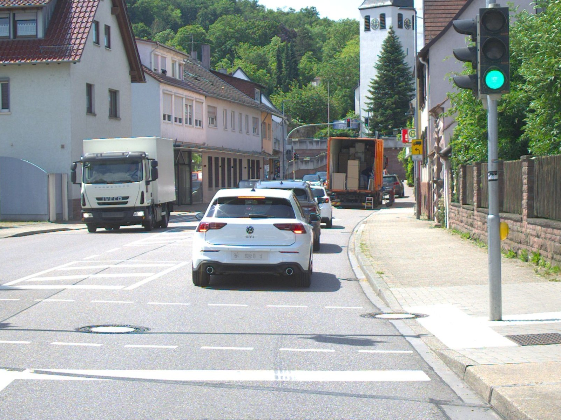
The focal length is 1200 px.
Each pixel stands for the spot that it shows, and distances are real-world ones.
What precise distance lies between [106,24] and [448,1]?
22.0 meters

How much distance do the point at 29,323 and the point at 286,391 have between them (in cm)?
469

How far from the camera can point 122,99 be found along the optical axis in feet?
189

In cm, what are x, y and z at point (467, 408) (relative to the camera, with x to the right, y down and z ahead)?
(128, 136, 825)

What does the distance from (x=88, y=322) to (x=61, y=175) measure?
37.1m

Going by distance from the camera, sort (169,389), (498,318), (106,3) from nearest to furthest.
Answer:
(169,389) < (498,318) < (106,3)

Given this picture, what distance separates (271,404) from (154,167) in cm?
3063

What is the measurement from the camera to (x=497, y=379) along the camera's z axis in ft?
28.9

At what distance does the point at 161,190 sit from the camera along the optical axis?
39.3 meters

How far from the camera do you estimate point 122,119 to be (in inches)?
2238

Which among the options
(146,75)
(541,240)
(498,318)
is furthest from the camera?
(146,75)

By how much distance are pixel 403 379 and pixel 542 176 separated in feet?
39.0

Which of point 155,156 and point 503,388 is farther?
point 155,156

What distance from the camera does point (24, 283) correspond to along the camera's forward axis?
17.7 meters

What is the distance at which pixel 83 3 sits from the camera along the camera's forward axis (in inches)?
2089

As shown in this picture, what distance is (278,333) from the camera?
12220 mm

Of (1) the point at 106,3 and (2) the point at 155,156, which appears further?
(1) the point at 106,3

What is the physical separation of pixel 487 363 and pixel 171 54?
197 feet

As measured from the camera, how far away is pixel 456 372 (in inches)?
386

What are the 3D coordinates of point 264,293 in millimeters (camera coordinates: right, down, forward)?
(-226, 1148, 16520)

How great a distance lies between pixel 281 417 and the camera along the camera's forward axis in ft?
26.1

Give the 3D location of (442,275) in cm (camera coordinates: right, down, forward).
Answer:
(251, 101, 1872)

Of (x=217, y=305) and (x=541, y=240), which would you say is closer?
(x=217, y=305)
